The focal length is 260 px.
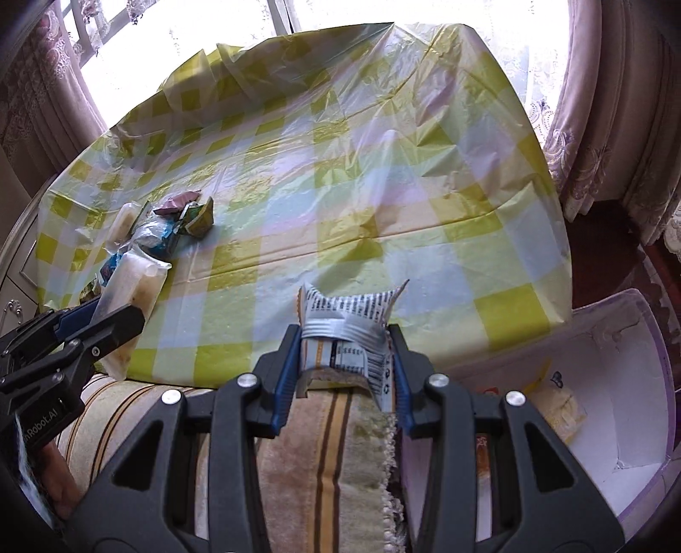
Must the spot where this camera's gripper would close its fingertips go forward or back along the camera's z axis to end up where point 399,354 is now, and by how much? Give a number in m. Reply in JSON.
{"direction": "back", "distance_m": 0.036}

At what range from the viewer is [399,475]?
13.3 centimetres

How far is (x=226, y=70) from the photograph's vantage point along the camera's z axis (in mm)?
437

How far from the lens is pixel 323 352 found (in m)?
0.097

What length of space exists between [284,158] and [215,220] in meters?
0.132

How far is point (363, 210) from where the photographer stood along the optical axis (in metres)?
0.243

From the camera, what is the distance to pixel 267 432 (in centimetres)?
6.5

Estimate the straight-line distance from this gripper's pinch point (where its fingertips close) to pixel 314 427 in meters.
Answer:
0.063

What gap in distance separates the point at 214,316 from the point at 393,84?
39.8 cm

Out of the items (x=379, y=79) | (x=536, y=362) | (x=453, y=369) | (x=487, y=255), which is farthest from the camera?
(x=379, y=79)

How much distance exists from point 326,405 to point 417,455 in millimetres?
82

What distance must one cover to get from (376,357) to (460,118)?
0.267 metres

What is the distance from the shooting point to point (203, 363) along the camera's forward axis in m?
0.182

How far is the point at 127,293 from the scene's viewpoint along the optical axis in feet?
0.374

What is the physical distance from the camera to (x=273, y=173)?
321mm

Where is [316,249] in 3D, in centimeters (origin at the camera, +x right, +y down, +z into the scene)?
(-2.4, -1.4, 23.0)

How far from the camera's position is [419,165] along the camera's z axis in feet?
0.876

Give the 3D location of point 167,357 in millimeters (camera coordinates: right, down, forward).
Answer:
(-163, 85, 191)

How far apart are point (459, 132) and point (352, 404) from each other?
0.912 feet

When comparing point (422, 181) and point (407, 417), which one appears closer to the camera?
point (407, 417)

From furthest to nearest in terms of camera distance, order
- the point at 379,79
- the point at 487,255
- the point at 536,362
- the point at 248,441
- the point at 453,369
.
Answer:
1. the point at 379,79
2. the point at 536,362
3. the point at 487,255
4. the point at 453,369
5. the point at 248,441

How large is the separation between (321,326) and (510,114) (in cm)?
24.9

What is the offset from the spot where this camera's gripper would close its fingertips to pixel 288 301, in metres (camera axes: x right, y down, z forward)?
(-0.046, -0.008, 0.075)

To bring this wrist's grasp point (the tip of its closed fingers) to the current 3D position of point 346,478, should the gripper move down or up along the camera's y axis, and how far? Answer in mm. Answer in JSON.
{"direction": "down", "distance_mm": 81}

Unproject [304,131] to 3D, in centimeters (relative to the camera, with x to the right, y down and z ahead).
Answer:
(-6.3, -21.7, 38.1)

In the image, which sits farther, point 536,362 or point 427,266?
point 536,362

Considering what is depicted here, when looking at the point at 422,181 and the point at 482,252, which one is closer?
the point at 482,252
